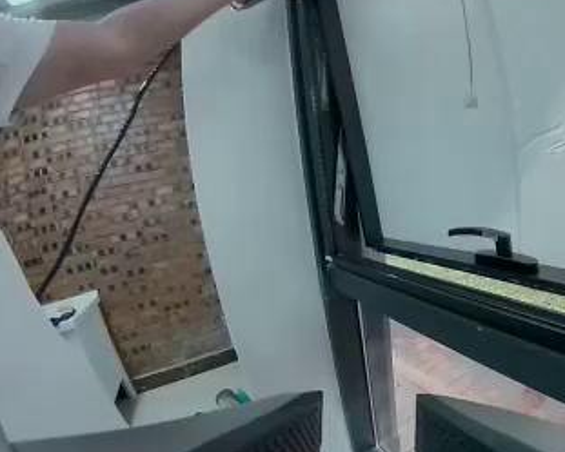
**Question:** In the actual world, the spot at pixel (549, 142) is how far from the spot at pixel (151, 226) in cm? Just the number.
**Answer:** 184.8

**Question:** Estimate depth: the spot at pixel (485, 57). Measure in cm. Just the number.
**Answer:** 29.9

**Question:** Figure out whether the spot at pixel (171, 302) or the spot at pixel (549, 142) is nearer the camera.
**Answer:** spot at pixel (549, 142)

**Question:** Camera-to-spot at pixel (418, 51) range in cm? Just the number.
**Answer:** 41.4

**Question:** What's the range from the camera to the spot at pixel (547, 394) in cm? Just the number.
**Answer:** 16.4

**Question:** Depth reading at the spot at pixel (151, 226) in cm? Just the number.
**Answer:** 170.9

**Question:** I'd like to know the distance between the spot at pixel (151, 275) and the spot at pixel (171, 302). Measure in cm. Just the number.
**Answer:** 20.7

